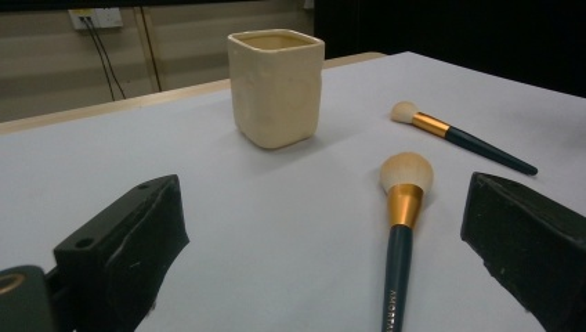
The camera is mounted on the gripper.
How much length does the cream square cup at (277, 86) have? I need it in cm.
13.8 centimetres
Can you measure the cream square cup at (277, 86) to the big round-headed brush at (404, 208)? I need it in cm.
15.8 centimetres
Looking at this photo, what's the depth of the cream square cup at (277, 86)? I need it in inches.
11.2 inches
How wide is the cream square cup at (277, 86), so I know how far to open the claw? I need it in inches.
3.8 inches
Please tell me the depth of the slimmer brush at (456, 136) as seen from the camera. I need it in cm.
35.2 centimetres
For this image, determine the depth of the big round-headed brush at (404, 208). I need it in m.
0.233 metres
